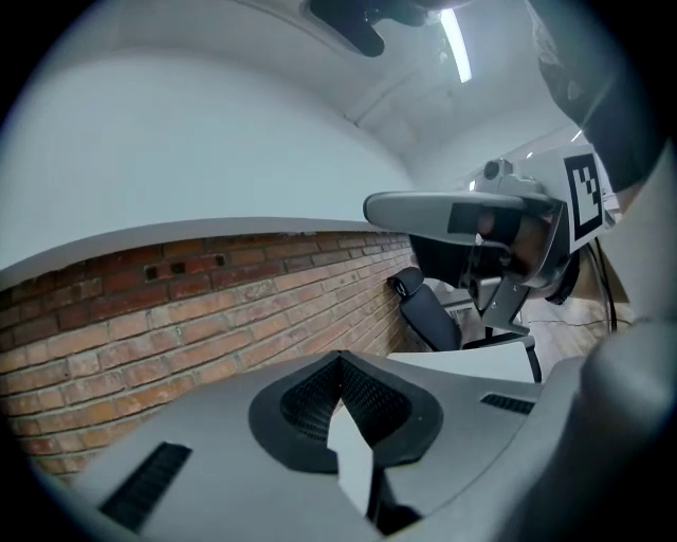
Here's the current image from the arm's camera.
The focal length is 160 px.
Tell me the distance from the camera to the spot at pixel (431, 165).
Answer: 2.353 meters.
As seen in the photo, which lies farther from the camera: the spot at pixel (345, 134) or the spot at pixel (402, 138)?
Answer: The spot at pixel (402, 138).
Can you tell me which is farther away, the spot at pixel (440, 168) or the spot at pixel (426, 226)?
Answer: The spot at pixel (440, 168).
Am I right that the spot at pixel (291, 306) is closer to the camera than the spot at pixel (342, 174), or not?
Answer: Yes.
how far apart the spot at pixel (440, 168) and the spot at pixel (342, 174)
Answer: 2.705 meters.
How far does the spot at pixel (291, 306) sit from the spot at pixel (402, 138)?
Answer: 3.169 meters.
